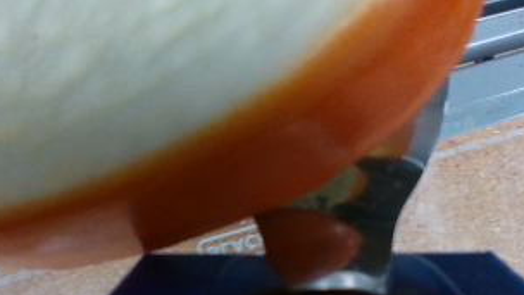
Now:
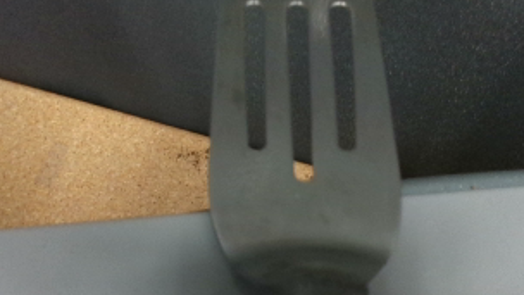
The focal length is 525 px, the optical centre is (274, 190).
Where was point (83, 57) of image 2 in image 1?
out of view
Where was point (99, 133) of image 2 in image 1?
out of view
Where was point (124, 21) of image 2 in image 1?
out of view
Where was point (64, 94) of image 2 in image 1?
out of view
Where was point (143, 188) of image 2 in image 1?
out of view
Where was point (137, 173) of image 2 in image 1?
out of view
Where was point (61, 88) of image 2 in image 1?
out of view
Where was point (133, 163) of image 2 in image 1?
out of view
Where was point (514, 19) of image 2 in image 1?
out of view
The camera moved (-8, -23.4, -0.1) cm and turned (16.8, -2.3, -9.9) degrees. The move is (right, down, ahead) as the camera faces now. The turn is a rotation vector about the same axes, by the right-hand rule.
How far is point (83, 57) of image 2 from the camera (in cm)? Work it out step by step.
Same point in image 1: out of view, so can't triangulate
Depth by eye ≈ 36.9 cm
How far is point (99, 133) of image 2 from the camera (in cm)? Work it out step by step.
Same point in image 1: out of view, so can't triangulate
Depth by eye ≈ 39.9 cm
